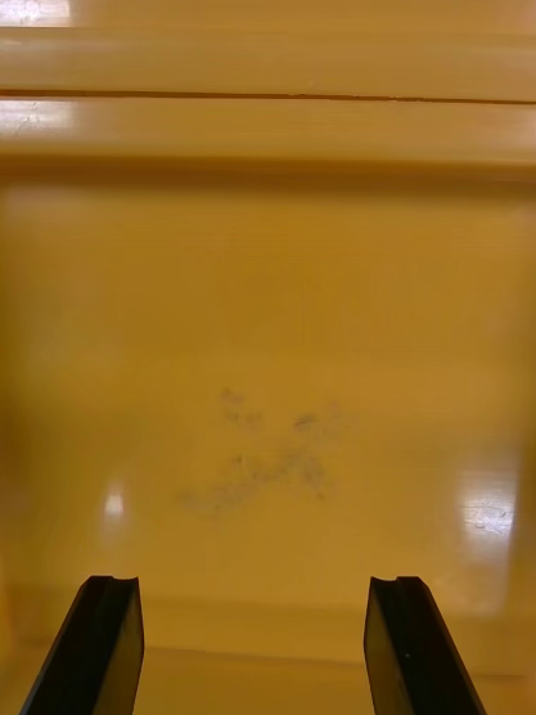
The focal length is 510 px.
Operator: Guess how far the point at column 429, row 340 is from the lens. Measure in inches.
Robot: 8.8 inches
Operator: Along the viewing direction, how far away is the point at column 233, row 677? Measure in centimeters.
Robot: 29.0 centimeters
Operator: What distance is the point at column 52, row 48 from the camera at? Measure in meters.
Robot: 0.132 meters
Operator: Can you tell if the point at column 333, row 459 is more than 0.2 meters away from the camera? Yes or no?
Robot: yes
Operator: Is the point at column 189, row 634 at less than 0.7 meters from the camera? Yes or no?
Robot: yes
